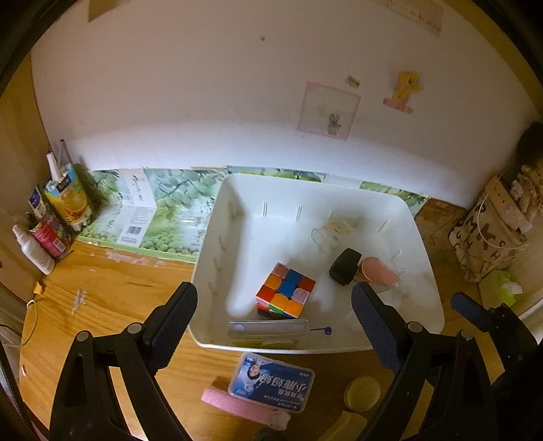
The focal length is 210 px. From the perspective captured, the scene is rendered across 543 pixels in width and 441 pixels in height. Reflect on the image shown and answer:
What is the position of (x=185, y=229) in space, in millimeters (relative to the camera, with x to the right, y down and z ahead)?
(-152, 5, 345)

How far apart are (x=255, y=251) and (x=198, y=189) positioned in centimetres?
14.3

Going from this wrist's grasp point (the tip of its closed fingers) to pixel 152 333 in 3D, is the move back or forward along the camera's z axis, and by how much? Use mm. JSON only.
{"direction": "back", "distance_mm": 65}

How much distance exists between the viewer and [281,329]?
0.20 m

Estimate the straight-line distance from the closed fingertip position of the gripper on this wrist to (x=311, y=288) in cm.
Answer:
12.5

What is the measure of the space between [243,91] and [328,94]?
0.10m

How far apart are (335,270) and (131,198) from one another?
0.41 metres

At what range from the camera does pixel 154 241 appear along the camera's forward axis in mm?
323

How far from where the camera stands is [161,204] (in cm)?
36.6

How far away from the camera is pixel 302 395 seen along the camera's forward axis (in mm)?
174

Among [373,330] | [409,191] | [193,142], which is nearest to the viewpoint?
[373,330]

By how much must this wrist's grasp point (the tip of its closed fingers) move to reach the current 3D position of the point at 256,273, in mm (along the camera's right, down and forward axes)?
(-22, 35, 175)

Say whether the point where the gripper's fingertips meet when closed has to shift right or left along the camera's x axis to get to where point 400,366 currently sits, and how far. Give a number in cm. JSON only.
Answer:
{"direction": "right", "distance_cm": 4.6}

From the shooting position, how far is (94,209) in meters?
0.35

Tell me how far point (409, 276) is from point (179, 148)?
40.9 centimetres

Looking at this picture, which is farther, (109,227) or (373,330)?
(109,227)

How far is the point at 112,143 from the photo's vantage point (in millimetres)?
255

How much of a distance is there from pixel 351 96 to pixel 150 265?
38.3cm

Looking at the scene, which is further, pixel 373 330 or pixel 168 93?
pixel 168 93

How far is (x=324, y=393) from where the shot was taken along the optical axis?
19.9 centimetres

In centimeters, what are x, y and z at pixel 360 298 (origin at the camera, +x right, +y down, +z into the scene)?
(4.6, 3.7, 9.6)

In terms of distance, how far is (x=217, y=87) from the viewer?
0.683 feet

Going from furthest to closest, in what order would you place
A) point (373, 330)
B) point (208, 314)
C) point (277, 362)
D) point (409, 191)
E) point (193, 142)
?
point (409, 191), point (193, 142), point (208, 314), point (277, 362), point (373, 330)

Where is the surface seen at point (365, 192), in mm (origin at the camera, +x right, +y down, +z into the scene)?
(156, -57, 319)

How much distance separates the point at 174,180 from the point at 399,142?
36.6cm

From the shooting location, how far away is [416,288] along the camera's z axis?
0.820ft

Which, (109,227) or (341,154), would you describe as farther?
(109,227)
